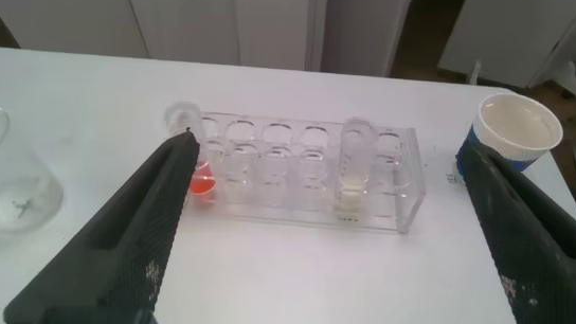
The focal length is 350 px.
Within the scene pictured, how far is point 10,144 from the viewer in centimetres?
29.4

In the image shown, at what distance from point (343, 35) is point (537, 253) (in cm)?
125.7

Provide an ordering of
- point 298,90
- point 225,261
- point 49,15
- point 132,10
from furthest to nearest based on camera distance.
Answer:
point 132,10
point 49,15
point 298,90
point 225,261

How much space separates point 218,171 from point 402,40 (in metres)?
1.678

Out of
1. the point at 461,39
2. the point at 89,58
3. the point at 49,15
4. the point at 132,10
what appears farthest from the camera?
the point at 461,39

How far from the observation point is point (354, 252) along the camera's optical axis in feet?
1.093

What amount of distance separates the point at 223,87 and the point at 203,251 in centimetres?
23.8

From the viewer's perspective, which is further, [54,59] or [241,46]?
[241,46]

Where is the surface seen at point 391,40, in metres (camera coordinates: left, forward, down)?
(-0.341, 1.121, -0.400)

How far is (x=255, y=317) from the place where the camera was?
0.976ft

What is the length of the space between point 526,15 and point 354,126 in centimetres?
140.4

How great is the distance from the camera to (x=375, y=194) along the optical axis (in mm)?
322

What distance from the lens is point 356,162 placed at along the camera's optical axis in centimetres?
29.4

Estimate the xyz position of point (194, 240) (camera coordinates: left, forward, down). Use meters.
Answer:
(0.091, 0.340, 0.077)

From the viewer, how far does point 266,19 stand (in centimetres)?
111.6

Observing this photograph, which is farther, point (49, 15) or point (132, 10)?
point (132, 10)

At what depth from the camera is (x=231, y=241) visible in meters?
0.338

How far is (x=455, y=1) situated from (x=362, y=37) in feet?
3.818

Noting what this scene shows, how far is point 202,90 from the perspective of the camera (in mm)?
471

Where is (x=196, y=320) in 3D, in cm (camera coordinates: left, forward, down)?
(7.8, 29.6, 13.6)

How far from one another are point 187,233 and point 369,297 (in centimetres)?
18.4

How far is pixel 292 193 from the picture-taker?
33.8cm

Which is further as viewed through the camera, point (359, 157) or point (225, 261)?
point (225, 261)
